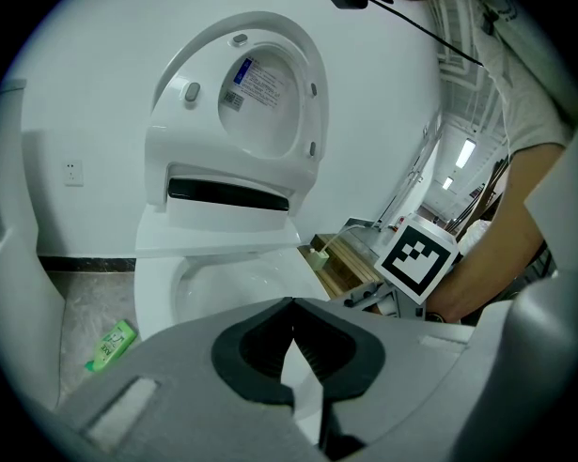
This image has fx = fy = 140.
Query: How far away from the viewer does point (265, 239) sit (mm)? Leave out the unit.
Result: 364
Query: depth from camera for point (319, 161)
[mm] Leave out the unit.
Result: 374
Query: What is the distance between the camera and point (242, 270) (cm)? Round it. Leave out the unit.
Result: 42
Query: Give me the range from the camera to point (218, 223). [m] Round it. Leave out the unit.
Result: 0.28
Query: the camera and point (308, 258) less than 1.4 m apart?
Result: yes
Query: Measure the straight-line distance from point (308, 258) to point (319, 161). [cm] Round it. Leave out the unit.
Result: 67
